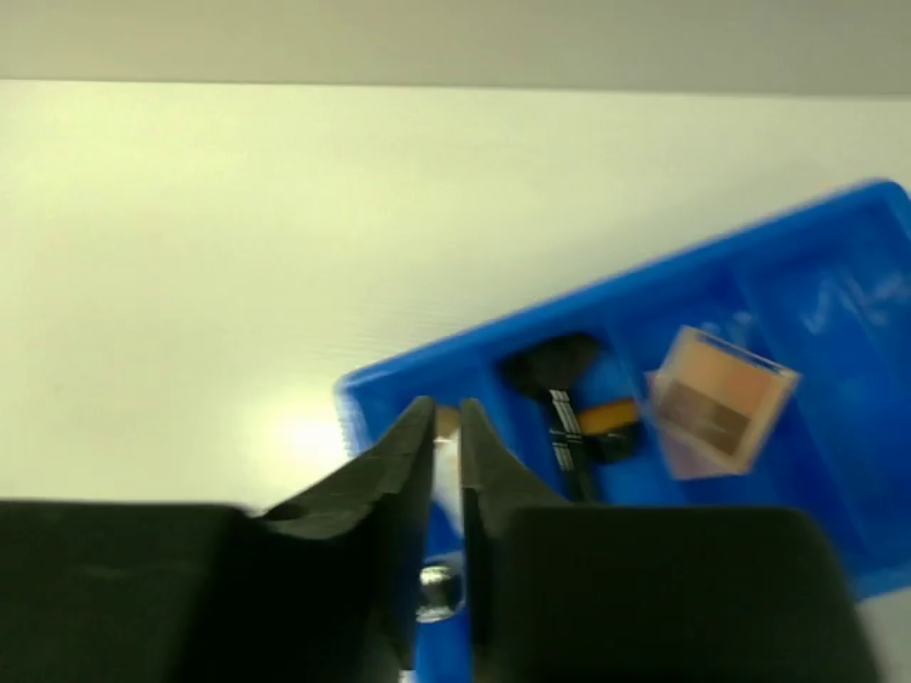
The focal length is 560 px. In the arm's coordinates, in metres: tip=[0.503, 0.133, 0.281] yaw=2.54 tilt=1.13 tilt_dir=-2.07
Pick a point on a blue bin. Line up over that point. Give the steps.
Blue bin: pixel (807, 288)
Going straight down, the gripper lands at: (542, 452)
Offset right in the image ≈ 0.182 m
Offset up in the image ≈ 0.107 m
Image right, in the arm's axes = (cos(yaw), sin(yaw)) = (cos(2.54), sin(2.54)) = (-0.824, 0.566)
Image up, in the arm's axes = (-sin(yaw), cos(yaw)) = (-0.566, -0.824)
Move = offset right × image right + offset up × image up = 0.182 × (-0.824, 0.566) + 0.107 × (-0.566, -0.824) = (-0.211, 0.015) m
Goal = tip + move = (0.503, 0.133) + (-0.211, 0.015) = (0.292, 0.148) m
Distance to move = √((-0.211)² + 0.015²) = 0.212 m
Lined up to begin with (within 0.02 m)? 0.212 ≥ 0.02, so no
